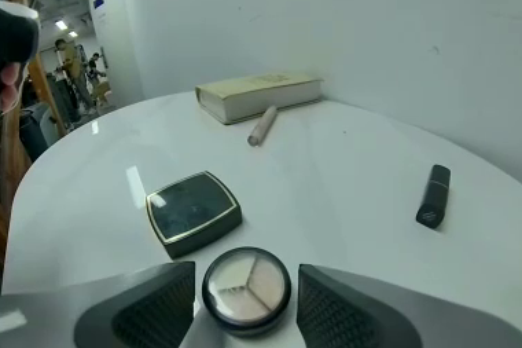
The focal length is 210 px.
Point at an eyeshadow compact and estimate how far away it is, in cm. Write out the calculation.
Position in the image: (191, 212)
Endpoints: (154, 231), (231, 193)
Span in pixels = √((231 − 154)² + (231 − 193)²) = 86 px
Actual span ≈ 6.7 cm
Depth = focal length × actual span / span in pixels = 210 × 6.7 / 86 = 16.4 cm
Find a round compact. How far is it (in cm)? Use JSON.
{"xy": [246, 285], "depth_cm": 10.8}
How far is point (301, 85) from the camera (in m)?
0.372
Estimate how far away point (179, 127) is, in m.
0.354
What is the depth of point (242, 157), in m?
0.251
